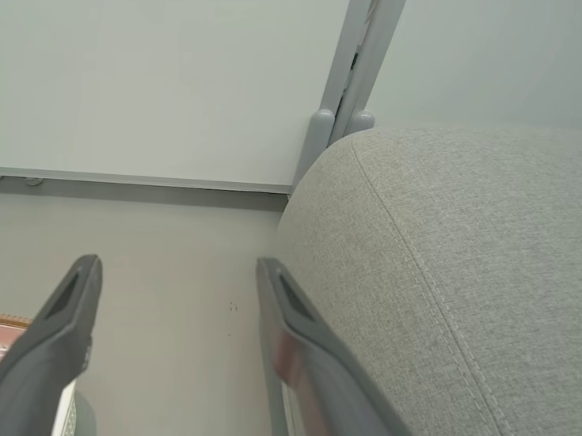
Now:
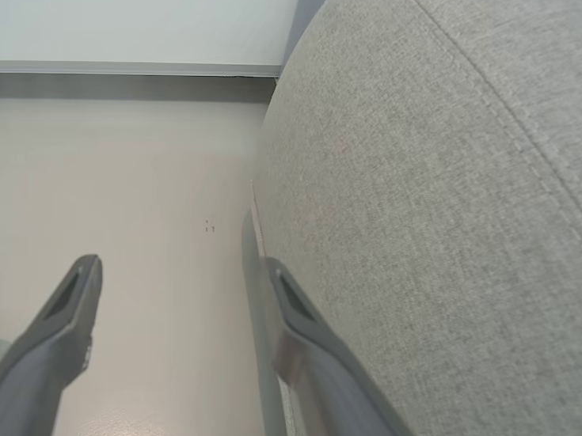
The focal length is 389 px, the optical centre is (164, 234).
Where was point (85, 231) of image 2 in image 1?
[132, 305]
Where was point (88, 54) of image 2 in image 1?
[142, 172]
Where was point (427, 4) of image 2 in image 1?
[363, 177]
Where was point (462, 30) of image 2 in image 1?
[378, 194]
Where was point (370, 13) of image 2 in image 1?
[333, 176]
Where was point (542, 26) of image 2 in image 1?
[417, 196]
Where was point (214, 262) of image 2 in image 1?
[234, 336]
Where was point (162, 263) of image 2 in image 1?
[193, 334]
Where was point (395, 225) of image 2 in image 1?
[341, 300]
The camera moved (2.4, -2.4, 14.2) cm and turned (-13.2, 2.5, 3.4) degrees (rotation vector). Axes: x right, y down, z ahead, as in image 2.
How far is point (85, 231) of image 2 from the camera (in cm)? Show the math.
Match in image 1: (132, 305)
Lens distortion: small
Without the rotation = (132, 305) rotated by (13.2, -2.5, -3.4) degrees = (117, 217)
Disparity in x = 117 - 85 = 32 px
Pixels from centre = 117 - 164 = -47 px
Depth = (focal length · move right - pixels from centre · move ahead) / disparity = (389 · 2.4 - (-47) · 14.2) / 32 = (933.6 - (-667.4)) / 32 = 1601 / 32 = 50.0 cm
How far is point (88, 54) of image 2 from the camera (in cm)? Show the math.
Match in image 1: (142, 172)
Lens distortion: small
Without the rotation = (142, 172) rotated by (13.2, -2.5, -3.4) degrees = (116, 77)
Disparity in x = 116 - 88 = 28 px
Pixels from centre = 116 - 164 = -48 px
Depth = (focal length · move right - pixels from centre · move ahead) / disparity = (389 · 2.4 - (-48) · 14.2) / 28 = (933.6 - (-681.6)) / 28 = 1615.2 / 28 = 57.7 cm
